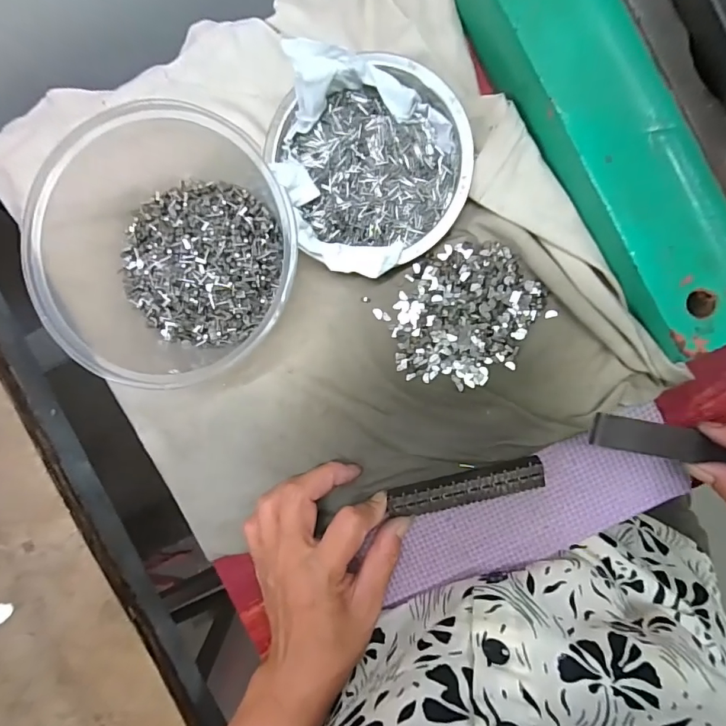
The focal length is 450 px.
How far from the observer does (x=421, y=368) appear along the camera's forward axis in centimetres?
28.7

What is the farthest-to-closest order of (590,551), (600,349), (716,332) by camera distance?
1. (590,551)
2. (600,349)
3. (716,332)

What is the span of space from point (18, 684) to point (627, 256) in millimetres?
450

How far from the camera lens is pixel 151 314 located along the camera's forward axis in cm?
28.7

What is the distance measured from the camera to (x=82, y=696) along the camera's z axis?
0.942 ft

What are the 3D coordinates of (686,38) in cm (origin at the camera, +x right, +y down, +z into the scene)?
(15.4, -15.5, 21.5)

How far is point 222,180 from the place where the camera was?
280mm

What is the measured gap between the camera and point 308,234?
0.272 meters

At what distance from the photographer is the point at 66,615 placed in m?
0.285

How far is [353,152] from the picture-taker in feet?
0.924

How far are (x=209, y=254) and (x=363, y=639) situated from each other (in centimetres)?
24.4

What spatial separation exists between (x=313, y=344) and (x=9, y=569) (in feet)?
0.790

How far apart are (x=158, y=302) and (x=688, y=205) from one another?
0.301 metres

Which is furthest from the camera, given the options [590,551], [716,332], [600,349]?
[590,551]

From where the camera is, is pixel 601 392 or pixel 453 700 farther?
pixel 601 392

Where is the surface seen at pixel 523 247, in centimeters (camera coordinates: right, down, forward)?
(9.6, -6.9, 26.9)

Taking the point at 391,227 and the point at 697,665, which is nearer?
the point at 697,665

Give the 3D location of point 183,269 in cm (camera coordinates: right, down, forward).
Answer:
(-10.9, -5.7, 27.5)

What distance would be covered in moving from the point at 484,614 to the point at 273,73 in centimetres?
34.7

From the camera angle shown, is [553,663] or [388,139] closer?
[553,663]

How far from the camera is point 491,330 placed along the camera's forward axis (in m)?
0.280

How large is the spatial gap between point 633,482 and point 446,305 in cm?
16.4

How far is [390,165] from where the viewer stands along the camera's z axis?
282mm
